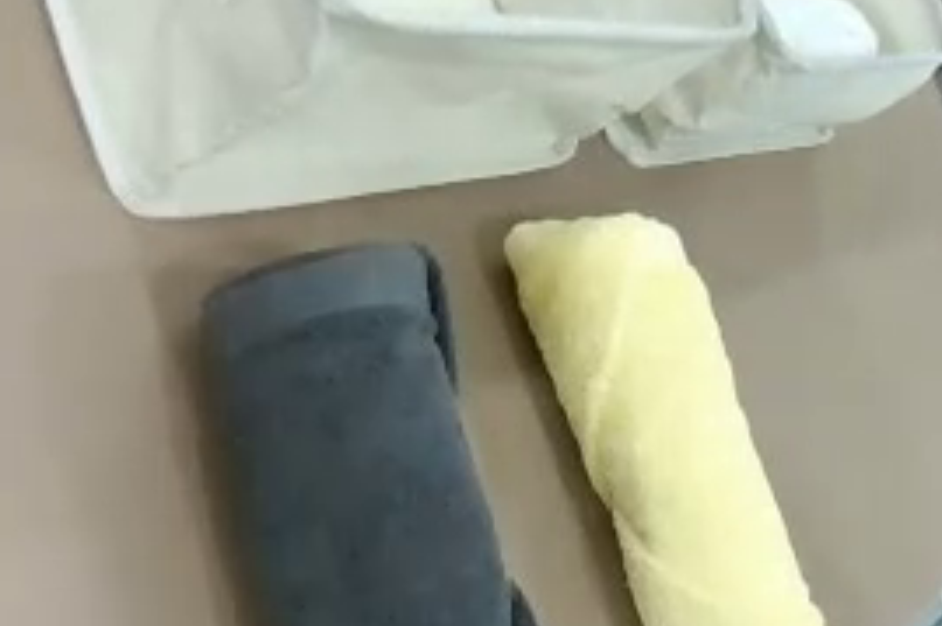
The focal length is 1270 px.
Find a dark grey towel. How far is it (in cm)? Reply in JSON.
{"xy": [379, 554], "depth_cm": 38.8}
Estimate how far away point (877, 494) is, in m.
0.779
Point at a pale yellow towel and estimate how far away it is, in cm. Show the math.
Position in the image: (660, 442)
Edge pixels: (585, 474), (745, 413)
Size in the image = sqrt((745 - 585)^2 + (474 - 413)^2) = 171 px
True size: about 7.6 cm
Distance = focal length * true size / size in the image = 1270 * 7.6 / 171 = 56.4 cm
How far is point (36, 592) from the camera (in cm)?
35.6
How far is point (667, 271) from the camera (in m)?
0.560
